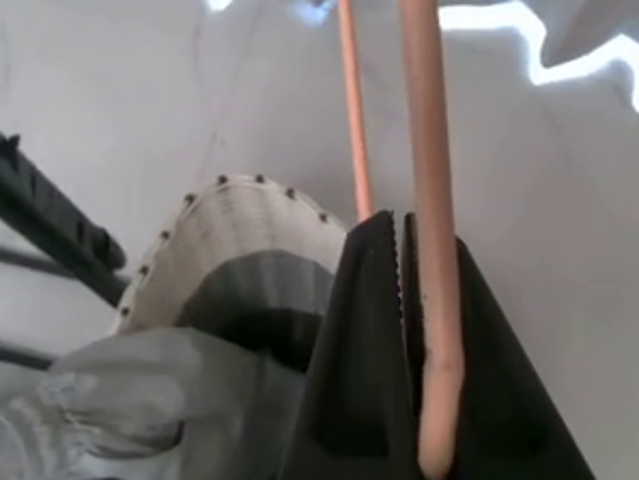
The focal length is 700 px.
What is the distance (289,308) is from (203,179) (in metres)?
0.33

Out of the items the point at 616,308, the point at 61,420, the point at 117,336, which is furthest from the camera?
the point at 616,308

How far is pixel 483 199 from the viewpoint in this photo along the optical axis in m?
1.18

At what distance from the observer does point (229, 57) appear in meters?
1.23

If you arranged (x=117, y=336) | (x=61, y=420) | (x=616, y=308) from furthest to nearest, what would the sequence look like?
1. (x=616, y=308)
2. (x=117, y=336)
3. (x=61, y=420)

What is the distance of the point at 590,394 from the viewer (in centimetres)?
109.0

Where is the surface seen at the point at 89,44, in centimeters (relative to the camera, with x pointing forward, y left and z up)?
(122.8, 40.1, 34.0)

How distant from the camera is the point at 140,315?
0.65 meters

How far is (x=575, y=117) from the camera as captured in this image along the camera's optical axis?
1222 mm

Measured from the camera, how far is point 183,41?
1.23 meters

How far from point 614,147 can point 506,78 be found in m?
0.22

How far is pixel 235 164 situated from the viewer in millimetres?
1171

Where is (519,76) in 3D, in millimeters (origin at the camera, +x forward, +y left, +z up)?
(1239, -355, 291)

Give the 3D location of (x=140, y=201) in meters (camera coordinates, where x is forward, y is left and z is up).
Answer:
(1.149, 0.293, 0.063)

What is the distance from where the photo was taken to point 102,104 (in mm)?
1196

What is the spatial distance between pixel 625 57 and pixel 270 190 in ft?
2.84

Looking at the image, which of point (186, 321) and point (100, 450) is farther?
point (186, 321)

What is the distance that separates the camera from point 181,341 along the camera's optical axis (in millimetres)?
657

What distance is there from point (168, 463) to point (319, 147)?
0.71 m

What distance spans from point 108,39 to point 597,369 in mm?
994

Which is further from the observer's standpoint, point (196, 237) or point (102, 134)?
point (102, 134)

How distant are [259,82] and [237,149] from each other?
13.0 centimetres

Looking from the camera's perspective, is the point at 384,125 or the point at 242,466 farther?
the point at 384,125
